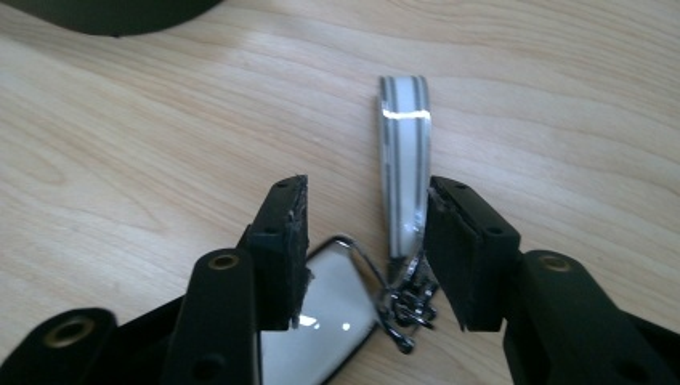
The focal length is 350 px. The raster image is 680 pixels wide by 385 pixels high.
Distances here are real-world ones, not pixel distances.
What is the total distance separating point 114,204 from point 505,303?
0.150m

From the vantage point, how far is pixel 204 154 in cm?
14.9

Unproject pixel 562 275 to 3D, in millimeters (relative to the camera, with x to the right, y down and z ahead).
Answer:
(42, 16, 65)

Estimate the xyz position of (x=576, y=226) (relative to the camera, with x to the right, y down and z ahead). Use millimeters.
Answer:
(101, 15, 147)

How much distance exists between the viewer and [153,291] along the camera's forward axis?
14.2 cm

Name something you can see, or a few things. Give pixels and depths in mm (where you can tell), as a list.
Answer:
- shiny rectangular tag (321,337): 133 mm
- metal ring (409,307)

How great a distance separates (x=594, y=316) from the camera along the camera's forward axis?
0.180ft

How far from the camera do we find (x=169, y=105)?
152 millimetres

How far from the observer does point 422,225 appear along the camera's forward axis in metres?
0.134

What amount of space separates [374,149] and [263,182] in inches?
1.93

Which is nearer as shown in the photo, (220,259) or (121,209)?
(220,259)

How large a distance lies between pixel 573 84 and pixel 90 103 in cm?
21.4

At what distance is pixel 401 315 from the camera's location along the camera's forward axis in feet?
0.450

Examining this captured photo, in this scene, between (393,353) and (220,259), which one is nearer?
(220,259)

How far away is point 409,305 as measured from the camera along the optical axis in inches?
5.38

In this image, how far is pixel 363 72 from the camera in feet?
0.506

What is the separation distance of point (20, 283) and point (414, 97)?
175 millimetres
